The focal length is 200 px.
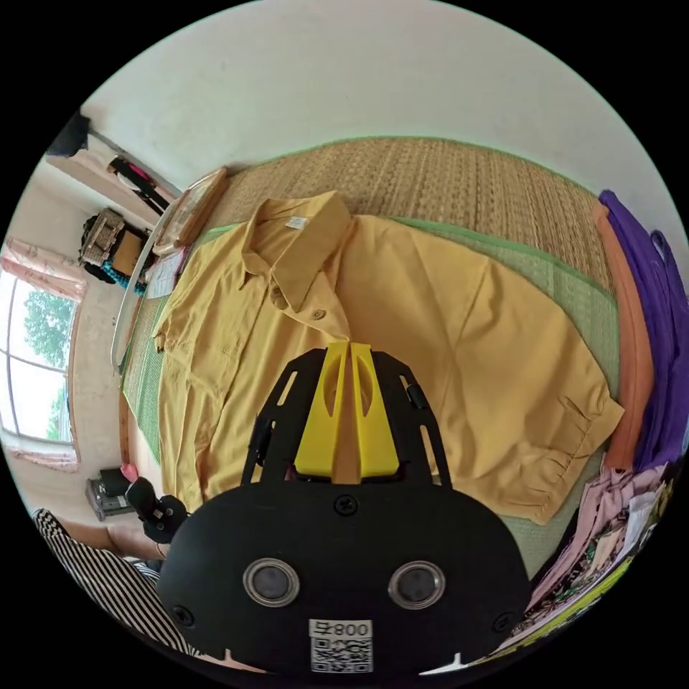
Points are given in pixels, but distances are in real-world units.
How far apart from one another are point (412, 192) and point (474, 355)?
31.4cm

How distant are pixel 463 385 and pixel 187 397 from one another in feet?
1.928

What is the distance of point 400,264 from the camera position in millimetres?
283

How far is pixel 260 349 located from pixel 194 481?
1.363 feet

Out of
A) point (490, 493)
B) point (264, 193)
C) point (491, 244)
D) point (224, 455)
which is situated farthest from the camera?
point (264, 193)

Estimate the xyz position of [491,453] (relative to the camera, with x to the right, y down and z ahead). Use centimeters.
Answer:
(18.9, 13.6, 20.0)

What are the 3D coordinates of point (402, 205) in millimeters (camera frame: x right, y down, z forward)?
(103, -262, 301)

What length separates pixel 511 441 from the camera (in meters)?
0.192

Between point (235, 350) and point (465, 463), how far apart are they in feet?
1.437

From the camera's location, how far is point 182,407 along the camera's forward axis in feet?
1.372

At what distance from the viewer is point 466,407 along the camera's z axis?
0.222 m

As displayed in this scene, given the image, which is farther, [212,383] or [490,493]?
[212,383]

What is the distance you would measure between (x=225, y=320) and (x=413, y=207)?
45.0 centimetres

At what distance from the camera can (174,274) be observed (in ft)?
1.796

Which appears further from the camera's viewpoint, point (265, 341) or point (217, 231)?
point (217, 231)

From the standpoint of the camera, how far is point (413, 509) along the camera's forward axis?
0.043 meters

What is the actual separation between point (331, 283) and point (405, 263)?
11.8 cm

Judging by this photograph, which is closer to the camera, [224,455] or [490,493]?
[490,493]

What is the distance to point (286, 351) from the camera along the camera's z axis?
323 millimetres

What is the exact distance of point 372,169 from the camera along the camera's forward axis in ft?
1.101

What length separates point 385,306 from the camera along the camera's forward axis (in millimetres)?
278

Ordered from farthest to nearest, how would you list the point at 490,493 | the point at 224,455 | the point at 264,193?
the point at 264,193 → the point at 224,455 → the point at 490,493

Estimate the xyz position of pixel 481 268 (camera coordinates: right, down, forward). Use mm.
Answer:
(188, -112, 229)
